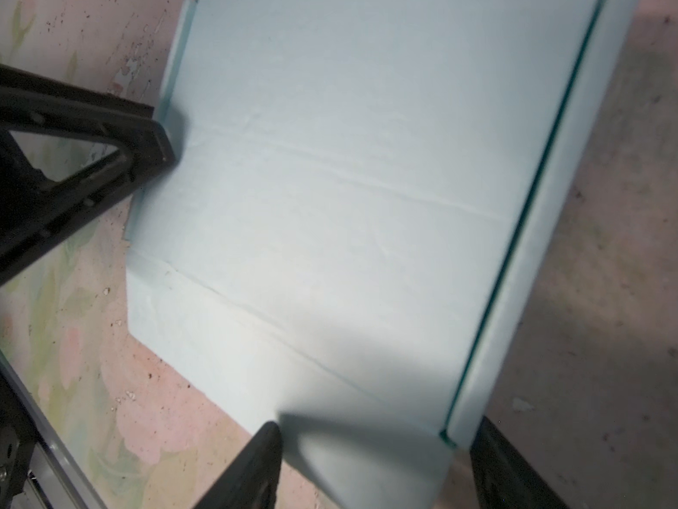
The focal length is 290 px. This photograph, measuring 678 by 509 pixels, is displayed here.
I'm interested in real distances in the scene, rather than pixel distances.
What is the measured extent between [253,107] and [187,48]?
0.049m

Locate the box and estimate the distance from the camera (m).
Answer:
(354, 174), 0.083 m

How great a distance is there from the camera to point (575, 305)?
86mm

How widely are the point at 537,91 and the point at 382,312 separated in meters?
0.061

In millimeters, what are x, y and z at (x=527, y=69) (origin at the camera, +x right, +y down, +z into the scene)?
(43, -39, 64)

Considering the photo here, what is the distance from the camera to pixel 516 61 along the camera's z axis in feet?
0.214

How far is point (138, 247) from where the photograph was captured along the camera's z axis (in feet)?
0.435

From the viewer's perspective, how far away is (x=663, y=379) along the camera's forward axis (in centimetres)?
7.4

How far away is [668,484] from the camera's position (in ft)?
0.233

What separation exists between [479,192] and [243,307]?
0.079 metres

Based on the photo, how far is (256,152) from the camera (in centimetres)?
10.3

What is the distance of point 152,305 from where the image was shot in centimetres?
12.9

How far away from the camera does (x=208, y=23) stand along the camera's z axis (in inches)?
4.85

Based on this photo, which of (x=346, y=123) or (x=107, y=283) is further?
(x=107, y=283)

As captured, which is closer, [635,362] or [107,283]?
[635,362]

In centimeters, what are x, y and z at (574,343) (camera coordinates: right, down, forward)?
(7.6, 2.7, 8.6)

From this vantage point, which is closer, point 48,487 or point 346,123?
point 346,123
